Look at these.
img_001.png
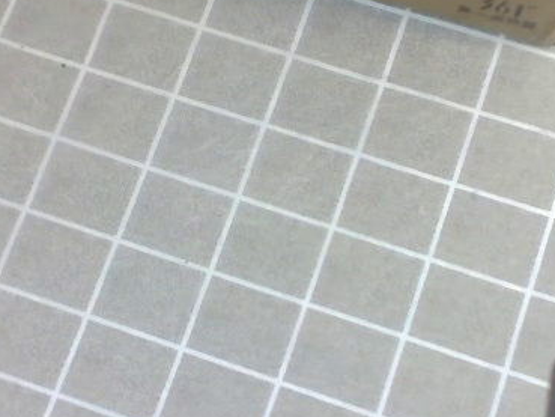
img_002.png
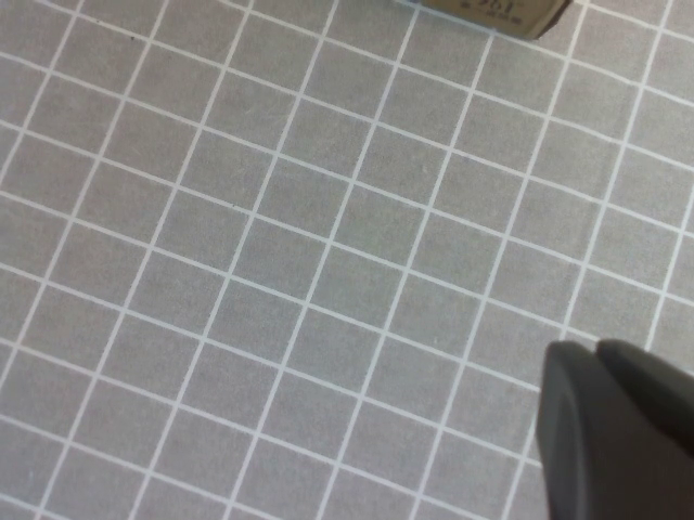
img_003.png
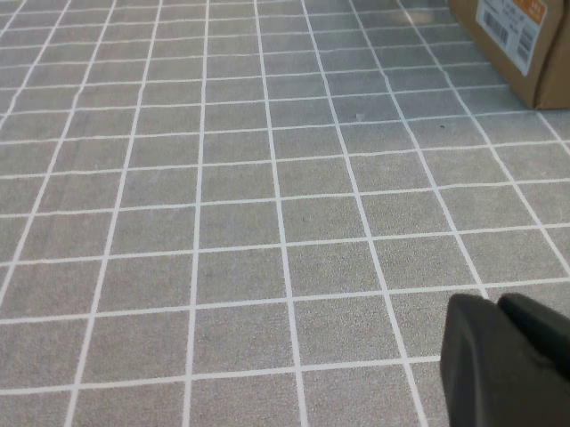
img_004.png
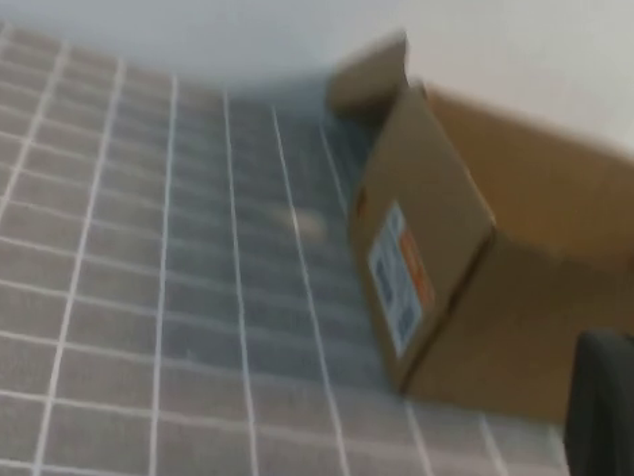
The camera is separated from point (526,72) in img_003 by forty-one centimetres.
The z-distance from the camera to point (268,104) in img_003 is forty-two centimetres.
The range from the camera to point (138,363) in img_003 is twenty-five centimetres.
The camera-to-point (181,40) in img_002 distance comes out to forty centimetres.
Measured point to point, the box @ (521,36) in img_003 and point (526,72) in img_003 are three centimetres apart.
